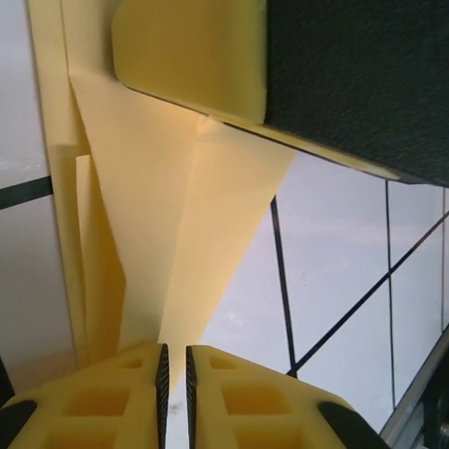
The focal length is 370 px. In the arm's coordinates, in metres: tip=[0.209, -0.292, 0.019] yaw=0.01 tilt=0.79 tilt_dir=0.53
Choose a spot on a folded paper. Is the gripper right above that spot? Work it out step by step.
Folded paper: at (155, 234)
Going straight down, the gripper lands at: (149, 346)
Error right in the picture ≈ -0.003 m
Error up in the picture ≈ 0.033 m
Picture right, in the arm's axes = (cos(yaw), sin(yaw)) = (cos(0.01), sin(0.01)) = (1.000, 0.010)
Picture up, in the arm's axes = (-sin(yaw), cos(yaw)) = (-0.010, 1.000)
Move = error right · picture right + error up · picture up = -0.003 · (1.000, 0.010) + 0.033 · (-0.010, 1.000) = (-0.003, 0.033) m
New position = tip + move = (0.209, -0.292) + (-0.003, 0.033) = (0.206, -0.259) m
Length of the move = √((-0.003)² + 0.033²) = 0.033 m
Lined up (within 0.02 m)? 0.033 ≥ 0.02, so no
